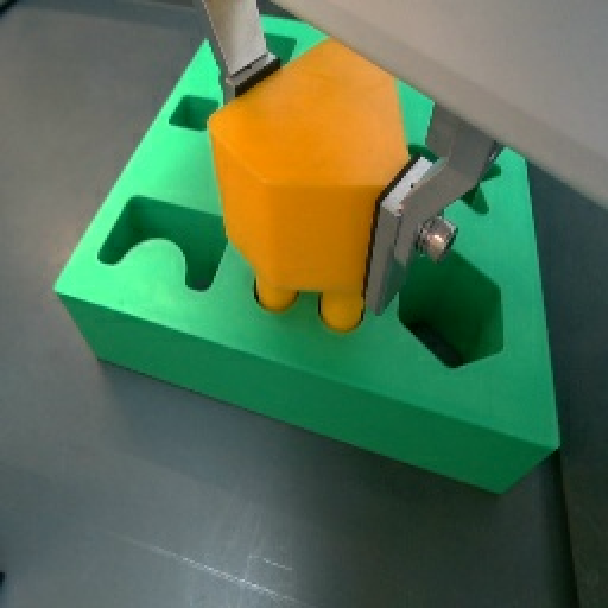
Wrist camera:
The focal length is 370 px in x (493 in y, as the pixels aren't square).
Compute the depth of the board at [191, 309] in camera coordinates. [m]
0.172 meters
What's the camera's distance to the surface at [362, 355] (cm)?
16.2 centimeters
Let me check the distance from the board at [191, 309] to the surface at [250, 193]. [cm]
6.7 centimeters
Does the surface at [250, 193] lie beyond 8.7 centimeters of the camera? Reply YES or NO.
YES
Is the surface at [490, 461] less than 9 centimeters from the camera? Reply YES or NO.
NO
